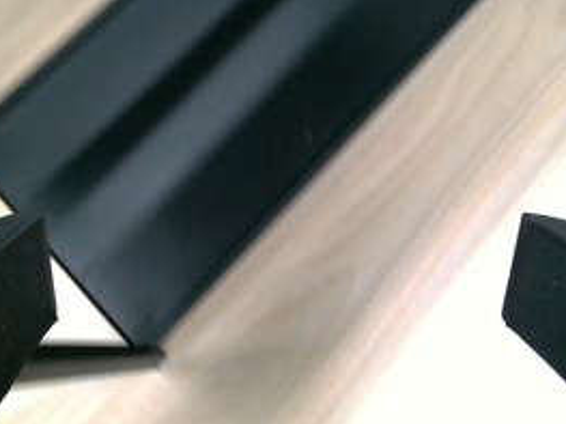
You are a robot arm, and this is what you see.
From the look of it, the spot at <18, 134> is 35.4 centimeters from the camera.
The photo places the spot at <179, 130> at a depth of 34.5 centimeters.
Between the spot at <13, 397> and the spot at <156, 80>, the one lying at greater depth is the spot at <156, 80>.
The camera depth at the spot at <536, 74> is 34.1 centimeters.
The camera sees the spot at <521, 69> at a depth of 34.3 centimeters.
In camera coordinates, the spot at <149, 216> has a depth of 32.4 centimeters.
